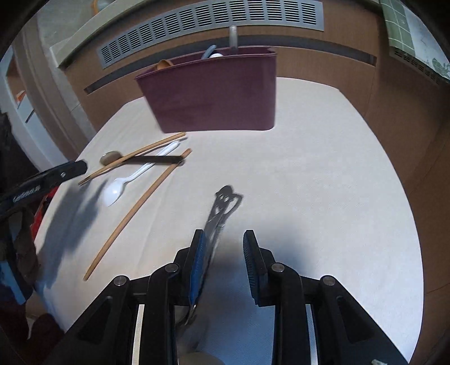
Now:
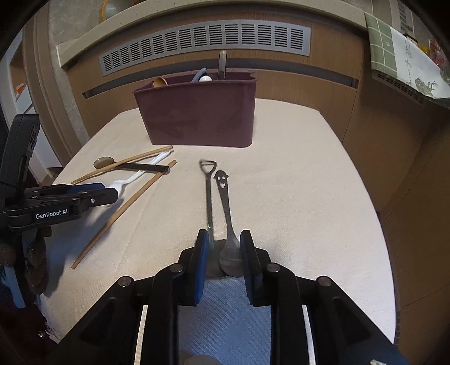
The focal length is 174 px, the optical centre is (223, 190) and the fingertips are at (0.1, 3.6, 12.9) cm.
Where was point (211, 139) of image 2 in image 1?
[229, 122]
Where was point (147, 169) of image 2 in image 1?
[157, 161]
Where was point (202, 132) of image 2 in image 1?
[217, 116]
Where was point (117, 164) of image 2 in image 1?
[125, 159]
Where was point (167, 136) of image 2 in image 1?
[178, 123]
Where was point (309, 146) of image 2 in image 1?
[336, 128]
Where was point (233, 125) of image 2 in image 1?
[252, 106]
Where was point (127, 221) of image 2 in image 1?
[140, 223]
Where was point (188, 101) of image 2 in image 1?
[200, 80]
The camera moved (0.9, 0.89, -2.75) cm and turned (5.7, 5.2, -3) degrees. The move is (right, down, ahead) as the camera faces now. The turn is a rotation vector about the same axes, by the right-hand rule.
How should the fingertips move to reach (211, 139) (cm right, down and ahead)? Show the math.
Same point in image 1: (229, 122)
Lens distortion: small
Corrected for the turn = (229, 122) rotated by (-5.7, -5.2, 3) degrees = (216, 141)
Disparity in x = 216 - 211 = 5 px, too small to triangulate
Depth ≈ 25.5 cm
Right of the camera ≈ -1.9 cm
Down from the camera ≈ -7.8 cm
Offset = (right, down, depth) - fingertips = (-1.9, -7.8, 25.5) - (0.1, 3.6, 12.9) = (-2.0, -11.4, 12.6) cm
If I closed now, would that point be between the fingertips? no
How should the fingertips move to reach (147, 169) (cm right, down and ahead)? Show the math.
Same point in image 1: (157, 161)
Lens distortion: small
Corrected for the turn = (157, 161) rotated by (-5.7, -5.2, 3) degrees = (140, 174)
Disparity in x = 140 - 147 = -7 px, too small to triangulate
Depth ≈ 23.0 cm
Right of the camera ≈ -10.9 cm
Down from the camera ≈ -3.0 cm
Offset = (right, down, depth) - fingertips = (-10.9, -3.0, 23.0) - (0.1, 3.6, 12.9) = (-11.0, -6.6, 10.1) cm
If I closed now, would that point be between the fingertips? no
